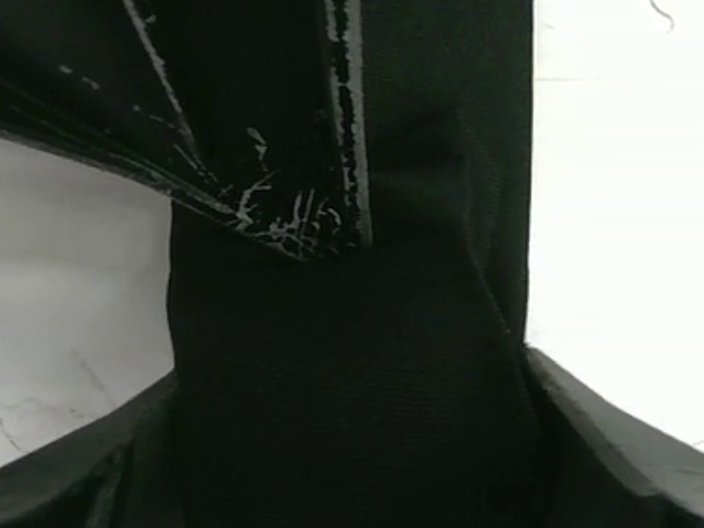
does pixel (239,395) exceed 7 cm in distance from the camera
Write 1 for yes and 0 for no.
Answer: 1
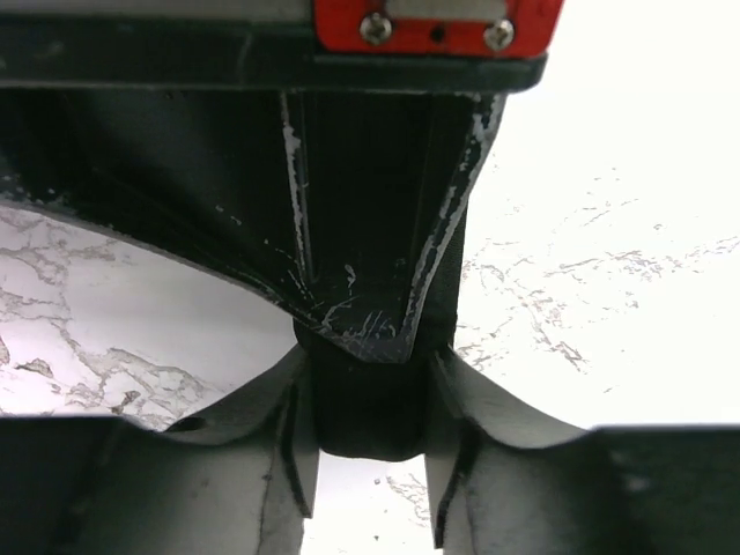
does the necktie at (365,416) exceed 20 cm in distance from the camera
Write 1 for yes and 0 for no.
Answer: 0
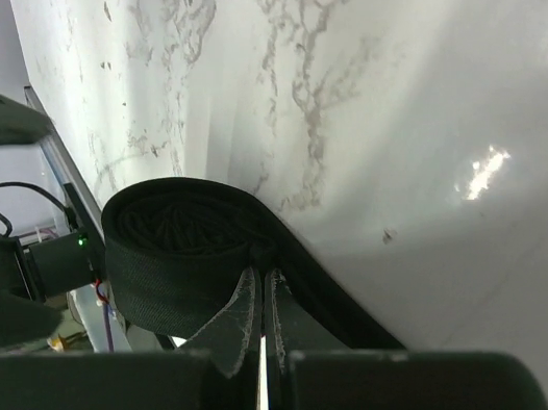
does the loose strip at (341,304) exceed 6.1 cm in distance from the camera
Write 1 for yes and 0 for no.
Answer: 1
